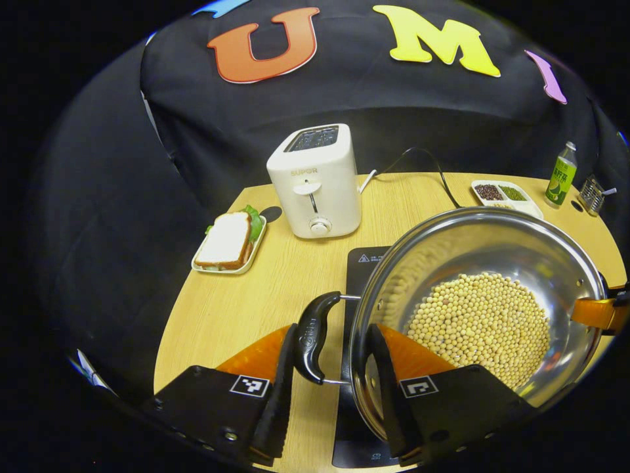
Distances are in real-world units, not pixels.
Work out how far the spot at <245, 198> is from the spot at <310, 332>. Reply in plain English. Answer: The actual distance between the spot at <245, 198> and the spot at <310, 332> is close to 47.8 centimeters.
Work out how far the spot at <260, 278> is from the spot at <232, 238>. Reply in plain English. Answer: The actual distance between the spot at <260, 278> and the spot at <232, 238> is close to 9.1 centimeters.
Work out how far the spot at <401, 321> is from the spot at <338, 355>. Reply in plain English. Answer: The actual distance between the spot at <401, 321> and the spot at <338, 355> is close to 8.3 centimeters.
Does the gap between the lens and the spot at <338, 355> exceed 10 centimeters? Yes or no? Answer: yes
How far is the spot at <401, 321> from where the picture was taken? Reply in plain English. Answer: The estimated depth of the spot at <401, 321> from the camera is 16.4 centimeters.
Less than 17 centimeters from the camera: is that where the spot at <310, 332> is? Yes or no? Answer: yes
